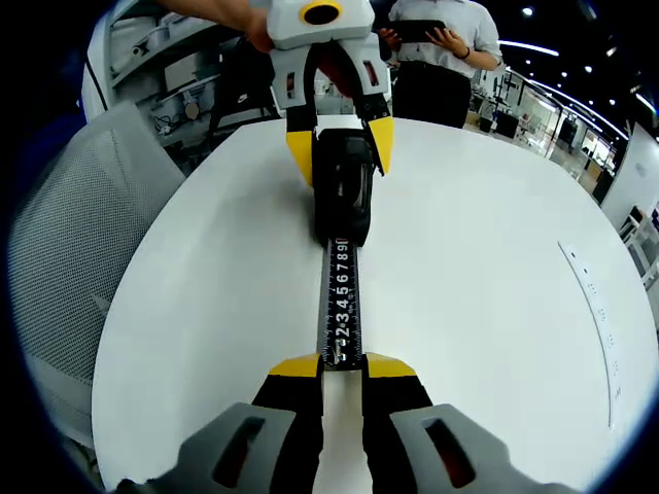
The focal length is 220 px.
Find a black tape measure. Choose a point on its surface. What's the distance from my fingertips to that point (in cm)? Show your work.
Where the fingertips would meet: pixel (344, 352), depth ≈ 12.5 cm
Black tape measure: pixel (340, 288), depth ≈ 14.7 cm
Ahead = object depth - fingertip depth = 14.7 - 12.5 = 2.2 cm
Right of the fingertips ≈ -0.3 cm
Down from the fingertips ≈ -3.7 cm
Total distance = √(ahead² + right² + down²) = √(2.2² + (-0.3)² + (-3.7)²) = 4.3 cm
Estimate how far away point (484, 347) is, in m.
0.13
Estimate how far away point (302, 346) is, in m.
0.13
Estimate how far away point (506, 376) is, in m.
0.11
